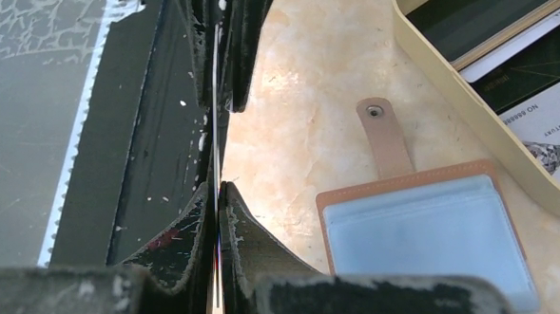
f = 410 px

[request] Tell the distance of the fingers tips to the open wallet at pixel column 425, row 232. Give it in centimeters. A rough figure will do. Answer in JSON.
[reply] {"result_cm": 14}
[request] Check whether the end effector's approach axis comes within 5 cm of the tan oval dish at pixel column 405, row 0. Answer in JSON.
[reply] {"result": false}
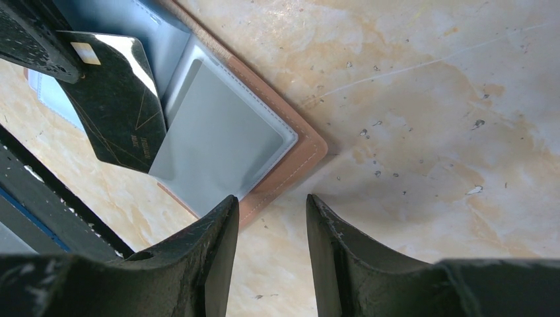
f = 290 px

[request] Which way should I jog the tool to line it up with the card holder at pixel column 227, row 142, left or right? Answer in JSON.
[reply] {"result": "left"}
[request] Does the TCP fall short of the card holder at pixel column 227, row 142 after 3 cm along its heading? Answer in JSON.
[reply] {"result": false}
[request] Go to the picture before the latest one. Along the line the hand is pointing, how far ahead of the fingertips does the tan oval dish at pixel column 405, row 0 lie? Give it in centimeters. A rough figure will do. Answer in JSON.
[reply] {"result_cm": 16}
